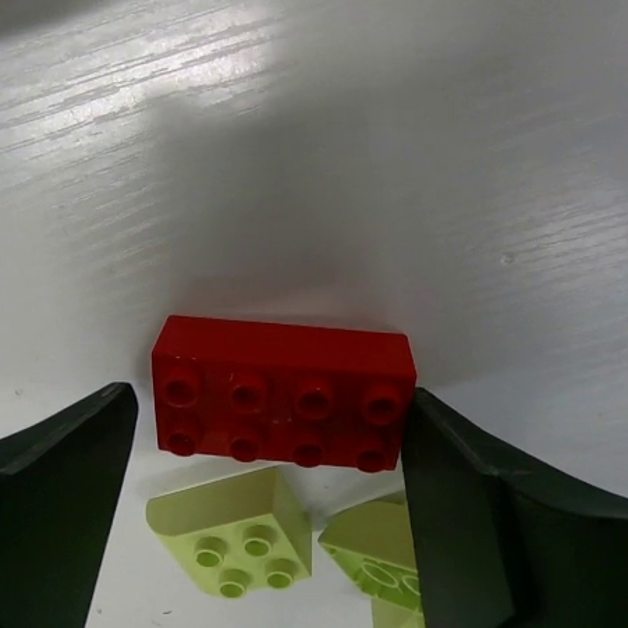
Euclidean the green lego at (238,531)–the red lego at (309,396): 5.5 cm
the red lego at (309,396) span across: 3.5 cm
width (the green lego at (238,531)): 4.5 cm
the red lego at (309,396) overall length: 6.2 cm
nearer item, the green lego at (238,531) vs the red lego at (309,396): the red lego
